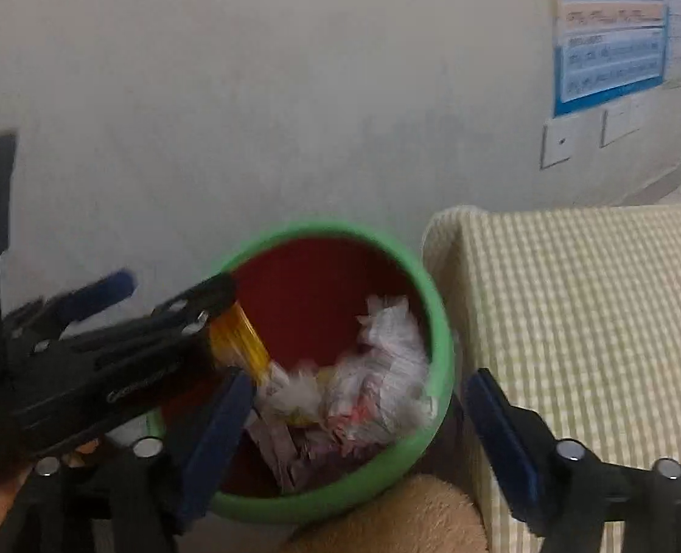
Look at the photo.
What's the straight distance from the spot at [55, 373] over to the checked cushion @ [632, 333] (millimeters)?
326 mm
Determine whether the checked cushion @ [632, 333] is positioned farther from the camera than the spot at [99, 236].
No
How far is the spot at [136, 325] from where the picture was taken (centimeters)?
11.6 cm
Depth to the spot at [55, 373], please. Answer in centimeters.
8.8 cm
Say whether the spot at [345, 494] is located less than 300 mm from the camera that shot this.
Yes
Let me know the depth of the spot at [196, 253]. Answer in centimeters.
46.7 cm
